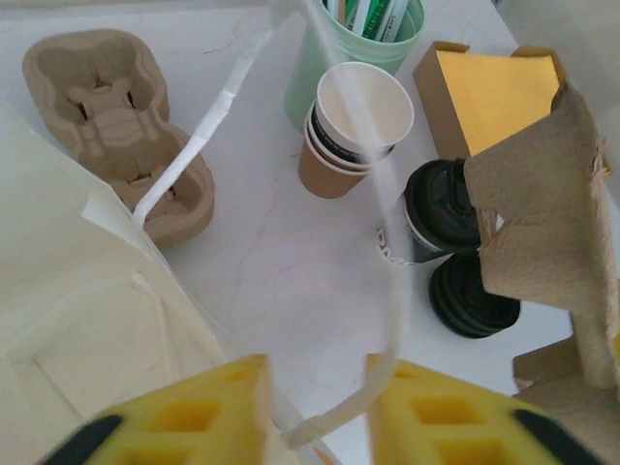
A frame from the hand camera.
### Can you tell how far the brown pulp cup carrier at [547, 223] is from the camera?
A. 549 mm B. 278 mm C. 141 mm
C.

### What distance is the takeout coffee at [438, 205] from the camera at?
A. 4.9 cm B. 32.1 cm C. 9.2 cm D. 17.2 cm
B.

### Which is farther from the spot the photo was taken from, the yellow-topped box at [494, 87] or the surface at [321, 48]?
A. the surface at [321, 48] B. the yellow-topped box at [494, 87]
B.

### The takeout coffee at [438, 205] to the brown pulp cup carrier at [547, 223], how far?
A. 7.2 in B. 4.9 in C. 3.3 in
A.

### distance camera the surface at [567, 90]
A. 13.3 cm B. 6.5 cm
A.

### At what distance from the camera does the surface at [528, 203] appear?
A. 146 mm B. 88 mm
A.

